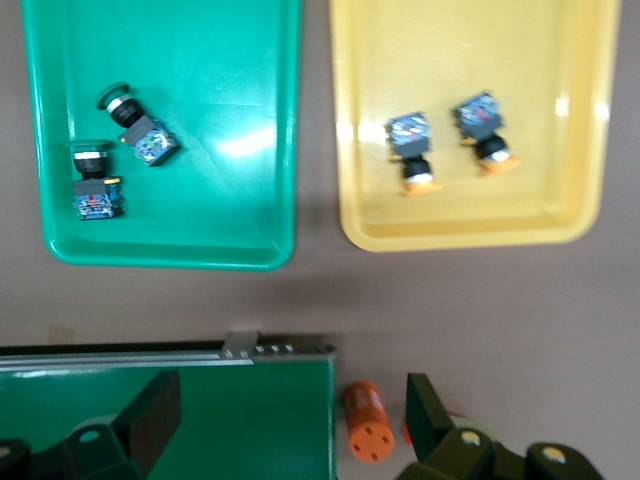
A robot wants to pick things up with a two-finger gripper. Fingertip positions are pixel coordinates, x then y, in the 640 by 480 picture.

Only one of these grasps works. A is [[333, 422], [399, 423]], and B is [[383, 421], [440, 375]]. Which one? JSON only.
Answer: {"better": "A", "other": "finger_hits_object"}

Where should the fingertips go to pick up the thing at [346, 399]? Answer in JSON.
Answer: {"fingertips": [[338, 429], [397, 417]]}

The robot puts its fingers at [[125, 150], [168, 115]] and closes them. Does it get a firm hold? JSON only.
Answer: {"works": true}

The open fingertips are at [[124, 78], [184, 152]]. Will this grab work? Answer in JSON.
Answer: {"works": true}

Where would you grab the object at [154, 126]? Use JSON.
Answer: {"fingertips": [[120, 147], [162, 107]]}

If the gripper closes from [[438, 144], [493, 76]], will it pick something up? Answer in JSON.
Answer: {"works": true}

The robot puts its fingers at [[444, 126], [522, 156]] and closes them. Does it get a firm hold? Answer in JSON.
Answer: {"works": true}

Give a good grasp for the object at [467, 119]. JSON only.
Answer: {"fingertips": [[456, 151], [505, 123]]}

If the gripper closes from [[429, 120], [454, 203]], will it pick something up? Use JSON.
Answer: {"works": false, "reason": "slips"}

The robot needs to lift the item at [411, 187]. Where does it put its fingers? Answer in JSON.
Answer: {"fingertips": [[381, 165], [435, 147]]}

